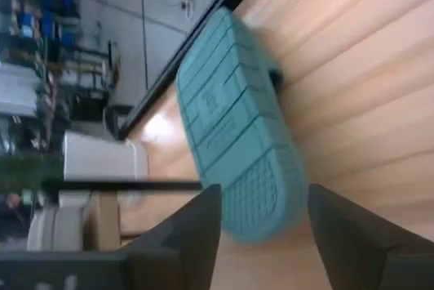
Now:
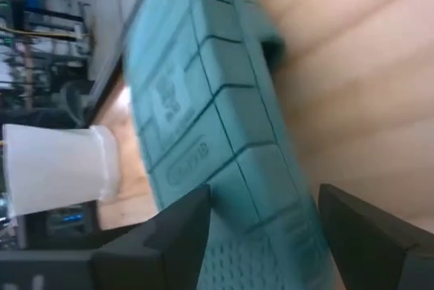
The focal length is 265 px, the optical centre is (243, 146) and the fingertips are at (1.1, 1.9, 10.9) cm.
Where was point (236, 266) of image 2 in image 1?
[250, 189]
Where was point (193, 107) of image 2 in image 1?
[227, 104]
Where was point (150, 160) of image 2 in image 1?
[195, 142]
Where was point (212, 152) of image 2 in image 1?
[237, 126]
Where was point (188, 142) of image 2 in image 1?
[222, 124]
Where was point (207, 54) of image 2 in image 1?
[238, 72]
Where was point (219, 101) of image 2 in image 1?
[244, 95]
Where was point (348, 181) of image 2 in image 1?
[325, 153]
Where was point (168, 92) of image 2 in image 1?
[211, 98]
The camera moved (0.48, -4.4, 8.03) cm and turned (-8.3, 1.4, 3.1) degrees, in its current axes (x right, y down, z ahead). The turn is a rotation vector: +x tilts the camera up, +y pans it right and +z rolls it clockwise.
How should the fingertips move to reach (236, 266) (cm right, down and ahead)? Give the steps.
Match in image 1: (250, 189)
Lens distortion: small
With the camera's turn undone = (250, 189) rotated by (8.3, -1.4, -3.1) degrees = (245, 150)
Shift in y = 150 - 266 = -116 px
Pixels from centre = 150 - 146 = 4 px
Depth = (focal length * move down - pixels from centre * move ahead) / shift = (265 * (-4.4) - 4 * 8.03) / (-116) = (-1166 - 32.12) / (-116) = -1198.12 / (-116) = 10.3 cm
Right of the camera = (x - centre x) * depth / focal length = (236 - 243) * 10.3 / 265 = -0.3 cm
Down from the camera = (y - centre y) * depth / focal length = (266 - 146) * 10.3 / 265 = 4.7 cm
Offset = (right, down, depth) - fingertips = (-0.3, 4.7, 10.3) - (1.1, 1.9, 10.9) = (-1.4, 2.8, -0.6) cm
Would the fingertips close on that exact spot? no
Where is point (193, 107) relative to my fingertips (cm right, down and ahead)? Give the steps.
Match in image 1: (227, 104)
Lens distortion: small
With the camera's turn undone = (227, 104) rotated by (8.3, -1.4, -3.1) degrees = (216, 64)
Shift in y = 64 - 107 = -43 px
Pixels from centre = 64 - 146 = -82 px
Depth = (focal length * move down - pixels from centre * move ahead) / shift = (265 * (-4.4) - (-82) * 8.03) / (-43) = (-1166 - (-658.46)) / (-43) = -507.54 / (-43) = 11.8 cm
Right of the camera = (x - centre x) * depth / focal length = (193 - 243) * 11.8 / 265 = -2.2 cm
Down from the camera = (y - centre y) * depth / focal length = (107 - 146) * 11.8 / 265 = -1.7 cm
Offset = (right, down, depth) - fingertips = (-2.2, -1.7, 11.8) - (1.1, 1.9, 10.9) = (-3.3, -3.6, 0.9) cm
Would the fingertips close on that exact spot? no
